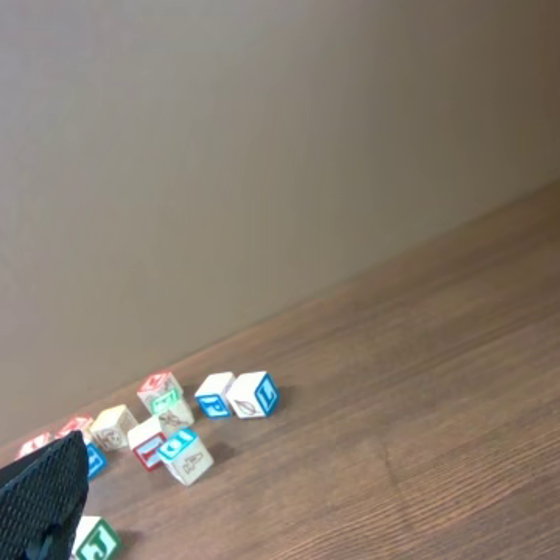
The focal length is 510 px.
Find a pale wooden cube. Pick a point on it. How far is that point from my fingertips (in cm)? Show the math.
Where the fingertips would meet: at (330, 463), depth ≈ 9.5 cm
Pale wooden cube: at (254, 395), depth ≈ 45.0 cm
Ahead = object depth - fingertip depth = 45.0 - 9.5 = 35.5 cm
Right of the fingertips ≈ -6.8 cm
Down from the fingertips ≈ 7.0 cm
Straight-line distance = √(ahead² + right² + down²) = √(35.5² + (-6.8)² + 7.0²) = 36.8 cm
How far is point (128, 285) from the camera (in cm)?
59.8
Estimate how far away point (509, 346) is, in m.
0.414
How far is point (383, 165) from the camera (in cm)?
61.9
